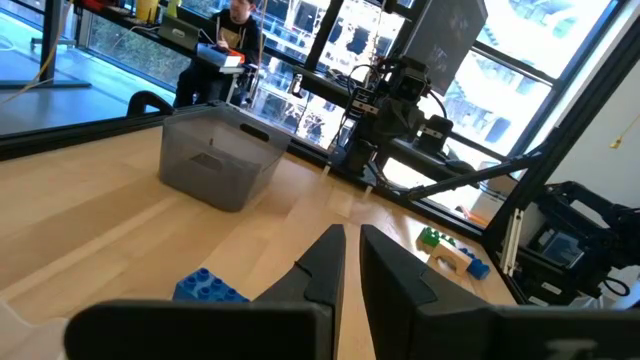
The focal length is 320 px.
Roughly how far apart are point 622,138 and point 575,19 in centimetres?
124.1

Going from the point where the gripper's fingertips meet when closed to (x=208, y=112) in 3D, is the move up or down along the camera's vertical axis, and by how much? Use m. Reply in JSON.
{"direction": "up", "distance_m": 0.138}

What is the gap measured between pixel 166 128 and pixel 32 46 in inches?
146.92

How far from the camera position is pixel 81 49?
3512 mm

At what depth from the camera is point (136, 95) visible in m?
0.608

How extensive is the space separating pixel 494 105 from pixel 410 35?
275.8 cm

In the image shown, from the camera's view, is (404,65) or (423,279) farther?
(404,65)

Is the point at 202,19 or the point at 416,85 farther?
the point at 202,19

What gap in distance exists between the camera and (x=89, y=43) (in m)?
3.497

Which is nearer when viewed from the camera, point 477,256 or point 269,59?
point 477,256

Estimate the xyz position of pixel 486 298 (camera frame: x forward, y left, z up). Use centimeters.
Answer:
(53.6, -27.3, -19.3)

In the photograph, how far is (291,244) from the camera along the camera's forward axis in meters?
0.439

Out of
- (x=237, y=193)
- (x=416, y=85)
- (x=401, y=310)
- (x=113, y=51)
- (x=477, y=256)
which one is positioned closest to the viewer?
(x=401, y=310)

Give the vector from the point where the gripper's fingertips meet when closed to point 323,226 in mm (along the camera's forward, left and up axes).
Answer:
(413, 9, -51)

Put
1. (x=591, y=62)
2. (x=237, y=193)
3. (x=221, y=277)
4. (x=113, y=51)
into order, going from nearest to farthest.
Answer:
(x=221, y=277) → (x=237, y=193) → (x=591, y=62) → (x=113, y=51)

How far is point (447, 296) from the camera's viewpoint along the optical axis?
0.061 metres

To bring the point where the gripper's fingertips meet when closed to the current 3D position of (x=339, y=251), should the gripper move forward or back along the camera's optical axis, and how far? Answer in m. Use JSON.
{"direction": "back", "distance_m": 0.027}

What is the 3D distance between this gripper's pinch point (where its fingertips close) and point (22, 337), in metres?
0.224

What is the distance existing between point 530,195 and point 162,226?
730mm

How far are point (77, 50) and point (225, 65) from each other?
2736 millimetres

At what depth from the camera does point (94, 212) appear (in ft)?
1.088

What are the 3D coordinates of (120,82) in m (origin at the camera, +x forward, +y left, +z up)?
(3.268, 2.065, 1.027)

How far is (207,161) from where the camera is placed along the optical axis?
1.362 ft

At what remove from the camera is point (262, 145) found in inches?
23.16

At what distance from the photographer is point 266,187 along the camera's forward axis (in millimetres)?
563

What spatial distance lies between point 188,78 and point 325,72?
4.778 feet

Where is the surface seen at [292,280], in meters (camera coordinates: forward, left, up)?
(0.067, 0.006, -0.020)
